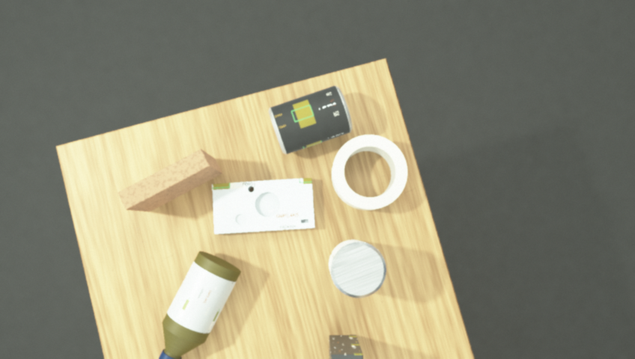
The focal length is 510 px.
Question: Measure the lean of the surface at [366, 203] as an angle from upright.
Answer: 90°.

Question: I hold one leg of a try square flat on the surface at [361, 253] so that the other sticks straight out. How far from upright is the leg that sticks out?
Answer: 0°.

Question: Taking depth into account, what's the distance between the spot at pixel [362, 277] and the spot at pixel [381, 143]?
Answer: 20cm.

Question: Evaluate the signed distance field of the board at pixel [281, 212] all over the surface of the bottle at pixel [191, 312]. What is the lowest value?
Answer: 3cm.

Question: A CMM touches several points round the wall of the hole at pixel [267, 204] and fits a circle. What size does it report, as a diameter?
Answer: 4cm.

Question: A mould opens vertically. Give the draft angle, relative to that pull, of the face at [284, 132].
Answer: 71°.

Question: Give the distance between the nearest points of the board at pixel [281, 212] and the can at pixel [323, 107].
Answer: 4cm.

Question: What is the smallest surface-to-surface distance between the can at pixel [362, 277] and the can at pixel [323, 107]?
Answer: 15cm.

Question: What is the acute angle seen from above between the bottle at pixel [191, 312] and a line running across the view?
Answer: 63°.

